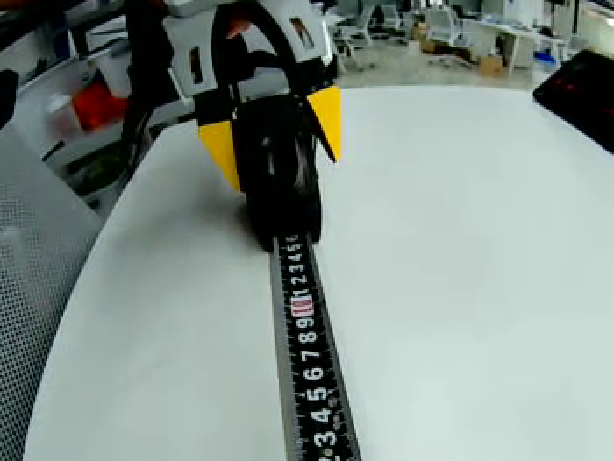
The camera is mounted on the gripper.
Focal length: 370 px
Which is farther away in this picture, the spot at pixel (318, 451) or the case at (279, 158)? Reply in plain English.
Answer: It would be the case at (279, 158).
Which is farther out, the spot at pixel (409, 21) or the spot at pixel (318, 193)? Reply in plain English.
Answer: The spot at pixel (409, 21), by depth.
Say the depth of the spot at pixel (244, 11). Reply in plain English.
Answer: 21.4 centimeters or so.
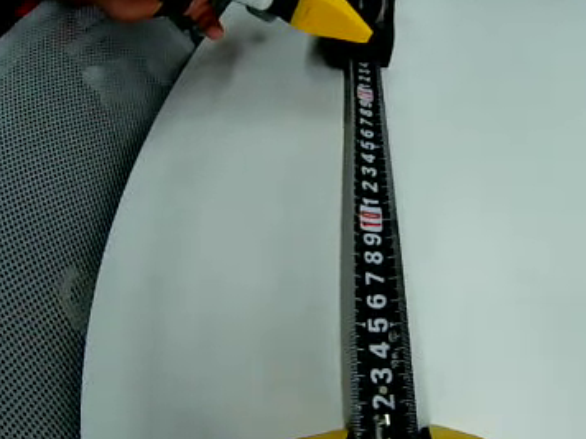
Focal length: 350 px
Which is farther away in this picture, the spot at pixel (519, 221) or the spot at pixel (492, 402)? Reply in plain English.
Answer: It would be the spot at pixel (519, 221).
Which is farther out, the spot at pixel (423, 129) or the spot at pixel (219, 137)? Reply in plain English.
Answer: The spot at pixel (219, 137), by depth.
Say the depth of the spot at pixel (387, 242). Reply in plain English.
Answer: 13.8 centimeters or so.
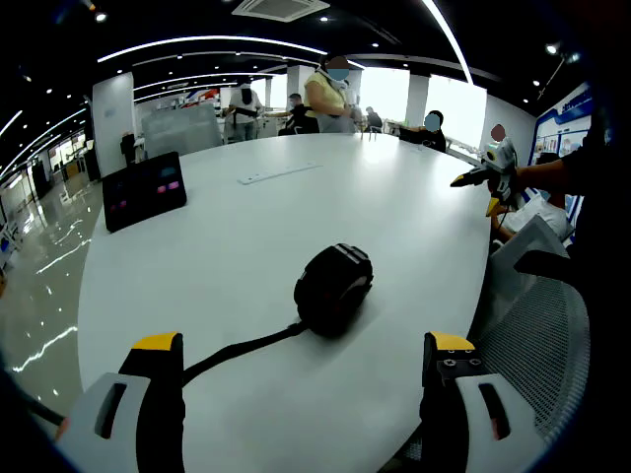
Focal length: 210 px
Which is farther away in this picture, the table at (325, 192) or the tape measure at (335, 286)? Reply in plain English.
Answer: It would be the table.
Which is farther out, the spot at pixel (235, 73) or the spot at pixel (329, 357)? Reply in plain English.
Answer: The spot at pixel (235, 73), by depth.
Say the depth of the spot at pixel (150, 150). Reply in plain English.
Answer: 78.2 centimeters or so.
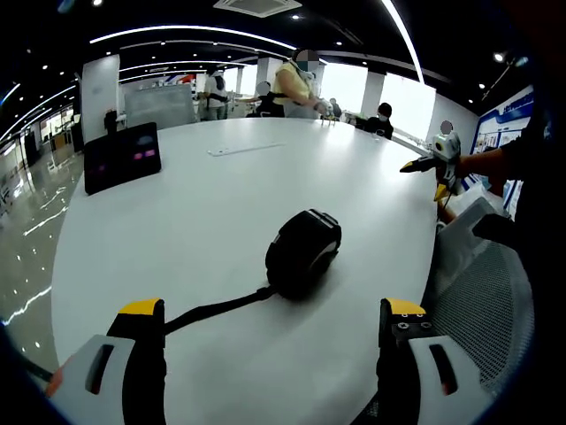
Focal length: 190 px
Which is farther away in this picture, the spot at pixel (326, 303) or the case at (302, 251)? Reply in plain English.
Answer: It would be the spot at pixel (326, 303).
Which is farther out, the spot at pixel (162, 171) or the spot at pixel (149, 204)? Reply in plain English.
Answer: The spot at pixel (162, 171), by depth.
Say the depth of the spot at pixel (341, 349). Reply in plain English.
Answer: 15.2 centimeters or so.
